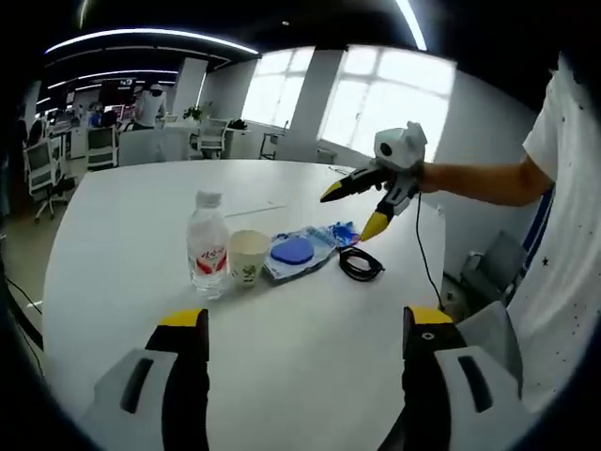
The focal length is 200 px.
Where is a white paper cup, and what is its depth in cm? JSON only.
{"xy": [249, 246], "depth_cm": 31.2}
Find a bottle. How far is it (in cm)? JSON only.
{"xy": [208, 230], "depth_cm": 22.1}
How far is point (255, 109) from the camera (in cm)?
370.1
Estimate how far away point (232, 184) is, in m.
0.72
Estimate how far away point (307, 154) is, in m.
1.92
